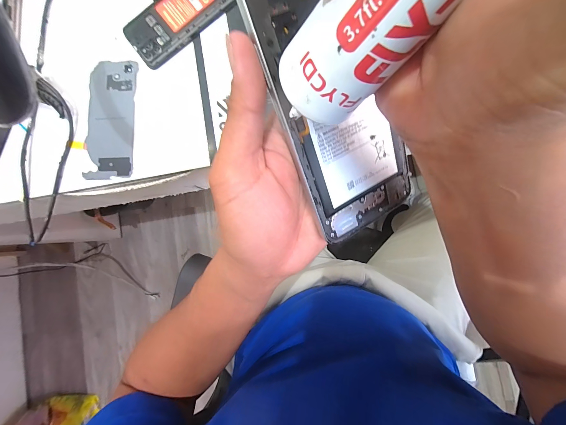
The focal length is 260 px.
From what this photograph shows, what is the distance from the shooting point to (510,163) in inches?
3.25

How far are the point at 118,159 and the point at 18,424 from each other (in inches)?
56.20

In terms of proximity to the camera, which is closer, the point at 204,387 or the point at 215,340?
the point at 215,340

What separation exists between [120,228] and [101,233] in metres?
0.074

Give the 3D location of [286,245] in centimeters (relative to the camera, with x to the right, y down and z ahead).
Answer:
(0.2, 2.0, 15.4)

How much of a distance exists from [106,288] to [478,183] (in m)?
1.507

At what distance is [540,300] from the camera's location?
0.140 metres

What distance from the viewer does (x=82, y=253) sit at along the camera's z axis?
3.818 feet

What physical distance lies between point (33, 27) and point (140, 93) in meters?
0.218

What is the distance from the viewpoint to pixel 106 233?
3.589 ft

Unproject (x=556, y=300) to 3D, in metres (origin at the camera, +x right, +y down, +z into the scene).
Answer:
(0.146, 0.047, 0.136)

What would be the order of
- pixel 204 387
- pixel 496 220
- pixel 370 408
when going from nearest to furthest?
pixel 496 220 → pixel 370 408 → pixel 204 387

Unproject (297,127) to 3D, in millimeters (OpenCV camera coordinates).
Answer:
(8, -45, 137)

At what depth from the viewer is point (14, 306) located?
1.183 metres

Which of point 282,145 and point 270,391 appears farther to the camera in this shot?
point 270,391

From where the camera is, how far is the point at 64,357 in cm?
127.4

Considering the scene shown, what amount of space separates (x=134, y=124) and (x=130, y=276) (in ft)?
3.639

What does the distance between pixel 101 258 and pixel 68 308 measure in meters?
0.358

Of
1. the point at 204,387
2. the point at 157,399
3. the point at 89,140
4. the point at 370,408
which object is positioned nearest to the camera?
the point at 370,408

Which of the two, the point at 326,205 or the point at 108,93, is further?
the point at 108,93

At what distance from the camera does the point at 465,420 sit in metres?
0.179

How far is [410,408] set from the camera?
7.37 inches

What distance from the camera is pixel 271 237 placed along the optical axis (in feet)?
0.458
